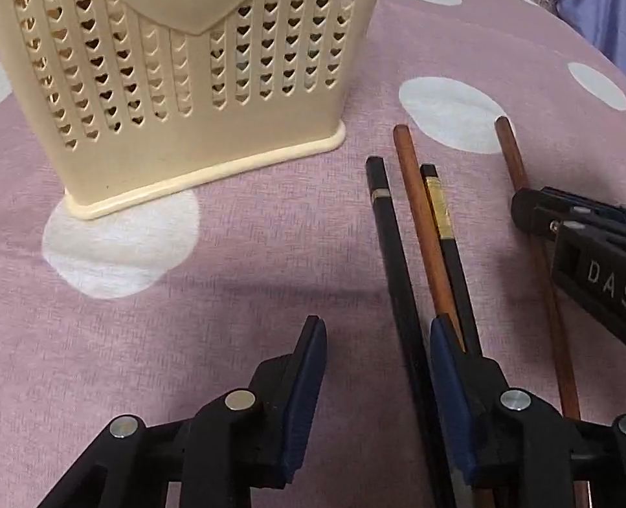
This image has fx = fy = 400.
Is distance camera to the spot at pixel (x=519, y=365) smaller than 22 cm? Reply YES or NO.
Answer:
YES
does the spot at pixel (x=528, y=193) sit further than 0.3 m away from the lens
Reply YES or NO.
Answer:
NO
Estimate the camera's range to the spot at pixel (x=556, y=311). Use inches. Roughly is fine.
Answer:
Looks like 6 in.
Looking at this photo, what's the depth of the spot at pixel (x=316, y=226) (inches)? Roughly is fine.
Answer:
The spot at pixel (x=316, y=226) sits about 6 in away.
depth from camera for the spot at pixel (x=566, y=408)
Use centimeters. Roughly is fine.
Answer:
12 cm from the camera.
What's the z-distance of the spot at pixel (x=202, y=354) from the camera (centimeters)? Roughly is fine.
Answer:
About 13 cm.
